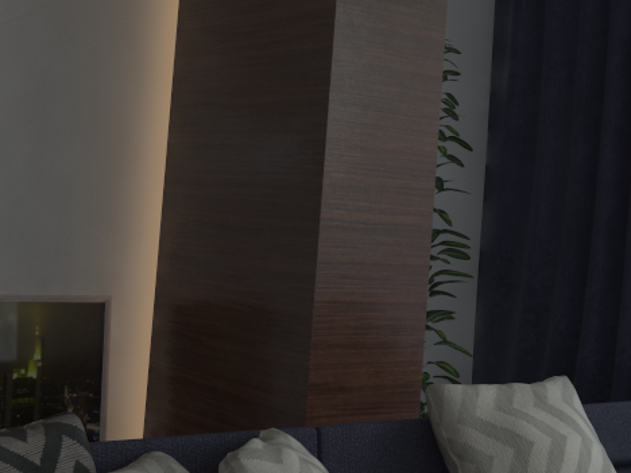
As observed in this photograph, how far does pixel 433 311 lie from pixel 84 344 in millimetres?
1296

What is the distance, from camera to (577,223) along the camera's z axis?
499 cm

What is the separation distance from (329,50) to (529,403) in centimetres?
144

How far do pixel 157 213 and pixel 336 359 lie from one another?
1233 millimetres

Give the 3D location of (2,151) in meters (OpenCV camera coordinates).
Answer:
(-1.10, -0.31, 4.34)

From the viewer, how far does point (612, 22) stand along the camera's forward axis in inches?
189

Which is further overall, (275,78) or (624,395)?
(624,395)

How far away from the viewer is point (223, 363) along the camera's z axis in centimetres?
414

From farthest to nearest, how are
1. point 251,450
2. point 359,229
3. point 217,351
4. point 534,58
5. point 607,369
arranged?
point 534,58, point 607,369, point 217,351, point 359,229, point 251,450

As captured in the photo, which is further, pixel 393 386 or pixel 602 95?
pixel 602 95

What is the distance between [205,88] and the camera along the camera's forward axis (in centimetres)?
435

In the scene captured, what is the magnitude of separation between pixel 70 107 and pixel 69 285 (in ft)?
2.14

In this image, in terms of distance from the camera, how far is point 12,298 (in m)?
4.39

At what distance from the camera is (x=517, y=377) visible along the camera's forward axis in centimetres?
525

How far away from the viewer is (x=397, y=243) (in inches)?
153

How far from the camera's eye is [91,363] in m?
4.56

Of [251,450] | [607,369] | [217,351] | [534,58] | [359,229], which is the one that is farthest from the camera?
[534,58]

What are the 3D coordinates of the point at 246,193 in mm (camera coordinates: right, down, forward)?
(-232, -148, 4077)

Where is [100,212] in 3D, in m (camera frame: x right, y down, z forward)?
(-0.80, -0.10, 4.57)

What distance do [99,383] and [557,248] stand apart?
197 cm

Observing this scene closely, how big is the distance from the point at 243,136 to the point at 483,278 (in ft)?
5.79

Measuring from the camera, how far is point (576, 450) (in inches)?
106
